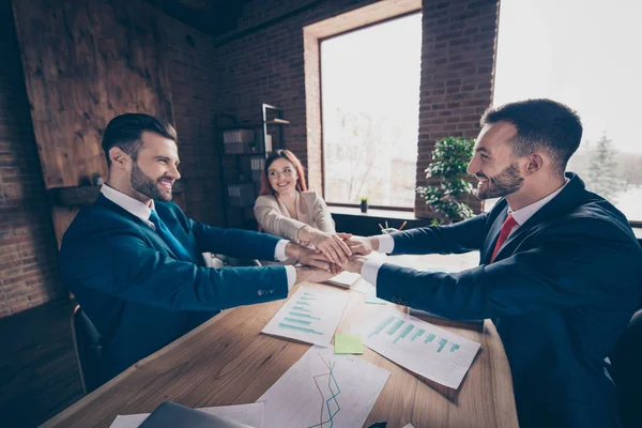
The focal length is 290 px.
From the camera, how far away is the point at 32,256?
9.98 feet

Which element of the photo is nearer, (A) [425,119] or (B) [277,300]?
(B) [277,300]

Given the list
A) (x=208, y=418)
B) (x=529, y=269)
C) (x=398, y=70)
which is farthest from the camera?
(x=398, y=70)

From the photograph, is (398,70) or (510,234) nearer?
(510,234)

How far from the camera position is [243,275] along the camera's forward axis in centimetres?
113

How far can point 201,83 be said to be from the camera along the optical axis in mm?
4844

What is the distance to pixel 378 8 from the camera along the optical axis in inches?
141

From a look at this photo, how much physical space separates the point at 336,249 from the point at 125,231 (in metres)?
0.91

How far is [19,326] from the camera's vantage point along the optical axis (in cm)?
269

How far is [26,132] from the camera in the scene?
9.66 ft

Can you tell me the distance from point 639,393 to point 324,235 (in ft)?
4.26

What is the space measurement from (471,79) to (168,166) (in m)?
3.18

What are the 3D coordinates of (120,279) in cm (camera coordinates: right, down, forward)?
(-69, 23, 98)

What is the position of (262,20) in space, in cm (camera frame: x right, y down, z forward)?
(-89, -293, 436)

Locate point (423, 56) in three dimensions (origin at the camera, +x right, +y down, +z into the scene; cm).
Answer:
(118, -183, 332)

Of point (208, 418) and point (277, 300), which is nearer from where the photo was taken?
point (208, 418)

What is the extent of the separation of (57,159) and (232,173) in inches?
93.8

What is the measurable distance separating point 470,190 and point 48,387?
3.76 metres

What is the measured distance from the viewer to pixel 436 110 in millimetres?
3361

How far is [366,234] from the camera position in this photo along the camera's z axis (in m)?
3.95

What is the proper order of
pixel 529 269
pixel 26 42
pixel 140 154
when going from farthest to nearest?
pixel 26 42
pixel 140 154
pixel 529 269

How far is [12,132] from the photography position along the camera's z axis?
2.85 meters

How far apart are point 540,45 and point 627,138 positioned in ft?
4.23
